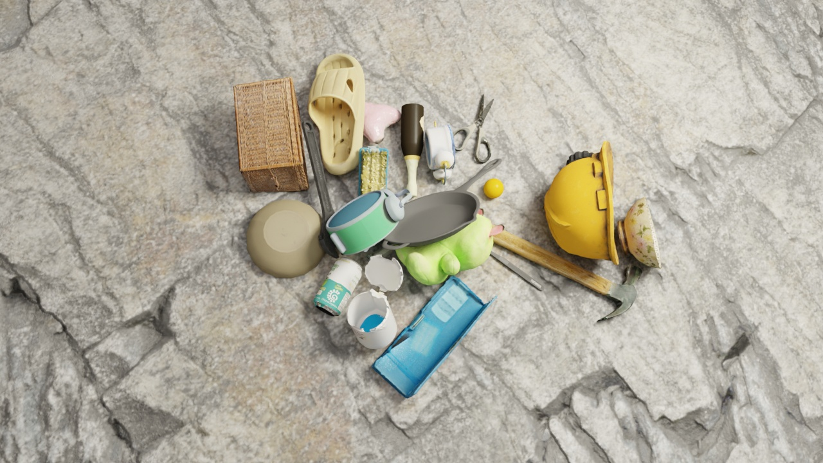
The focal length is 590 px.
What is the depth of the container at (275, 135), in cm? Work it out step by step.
Endpoints: (263, 80), (276, 192)
Actual span ≈ 21.2 cm
Span in pixels = √((276 - 263)² + (192 - 80)²) = 113 px
Depth = focal length × actual span / span in pixels = 590 × 21.2 / 113 = 110.7 cm
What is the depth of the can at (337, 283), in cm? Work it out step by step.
Endpoints: (353, 260), (323, 312)
Actual span ≈ 10.9 cm
Span in pixels = √((353 - 323)² + (312 - 260)²) = 60 px
Depth = focal length × actual span / span in pixels = 590 × 10.9 / 60 = 107.2 cm
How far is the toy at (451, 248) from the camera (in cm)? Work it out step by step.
Endpoints: (402, 264), (492, 224)
Actual span ≈ 18.4 cm
Span in pixels = √((492 - 402)² + (264 - 224)²) = 98 px
Depth = focal length × actual span / span in pixels = 590 × 18.4 / 98 = 110.8 cm
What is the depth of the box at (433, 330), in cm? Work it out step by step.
Endpoints: (471, 290), (389, 384)
Actual span ≈ 22.0 cm
Span in pixels = √((471 - 389)² + (384 - 290)²) = 125 px
Depth = focal length × actual span / span in pixels = 590 × 22.0 / 125 = 103.8 cm
